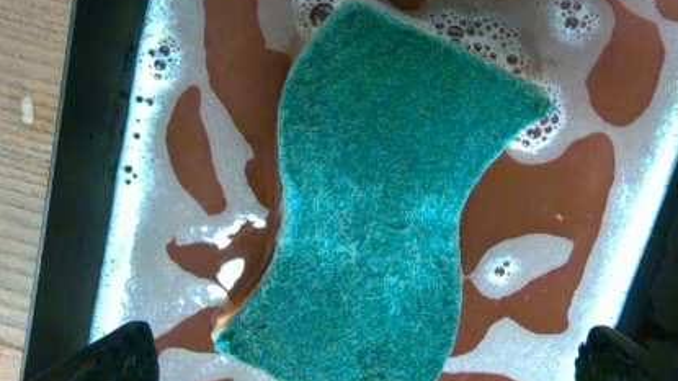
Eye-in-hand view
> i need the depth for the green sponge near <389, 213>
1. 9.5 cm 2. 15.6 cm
2
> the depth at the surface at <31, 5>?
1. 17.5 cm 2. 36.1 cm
1
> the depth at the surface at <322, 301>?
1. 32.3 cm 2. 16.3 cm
2
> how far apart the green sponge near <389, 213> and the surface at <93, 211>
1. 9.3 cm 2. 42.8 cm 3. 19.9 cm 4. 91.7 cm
1
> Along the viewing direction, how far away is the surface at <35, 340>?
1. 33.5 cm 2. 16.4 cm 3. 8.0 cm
2
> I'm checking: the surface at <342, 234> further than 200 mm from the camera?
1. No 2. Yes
1
